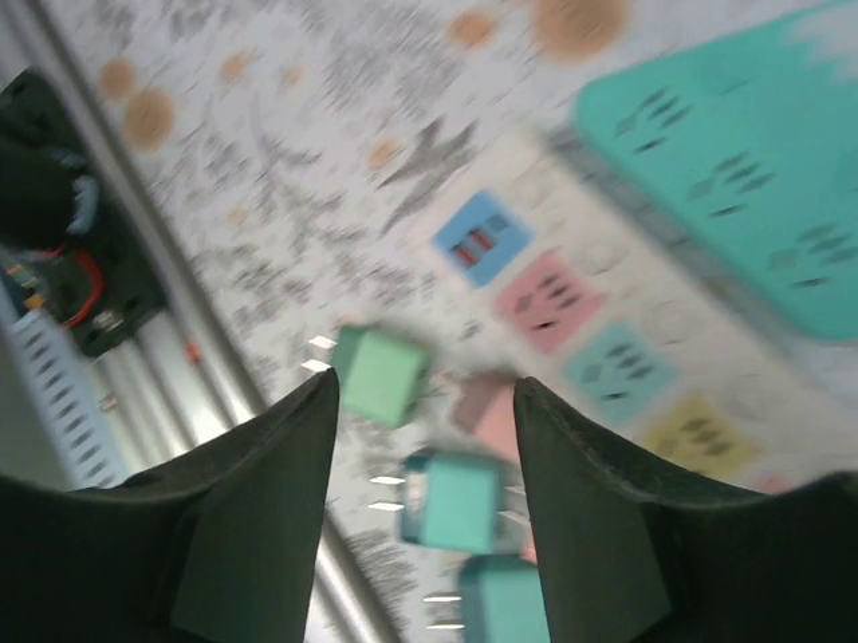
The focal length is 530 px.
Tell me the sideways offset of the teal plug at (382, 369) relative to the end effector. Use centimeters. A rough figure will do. 2 to the left
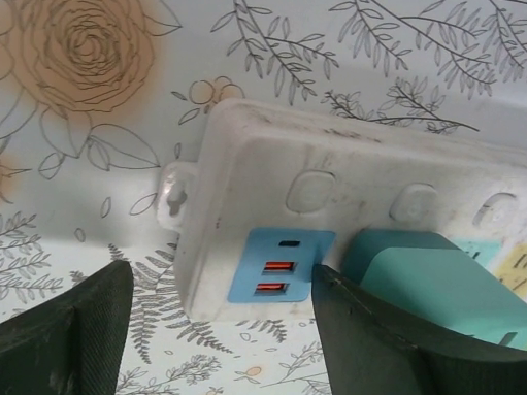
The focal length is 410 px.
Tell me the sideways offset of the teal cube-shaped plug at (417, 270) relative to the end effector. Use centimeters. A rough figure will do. 6 to the right
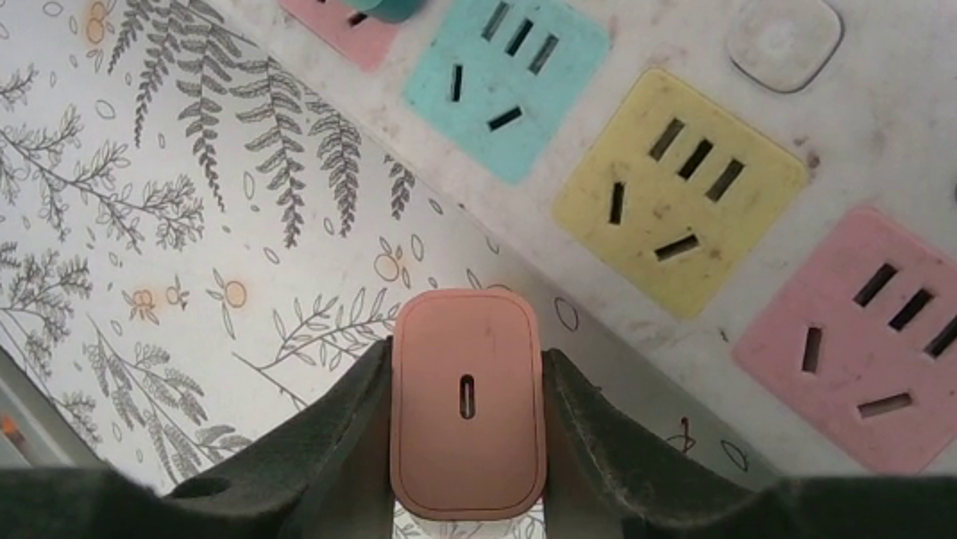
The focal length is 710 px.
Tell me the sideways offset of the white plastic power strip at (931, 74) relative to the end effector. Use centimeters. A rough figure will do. 7 to the right
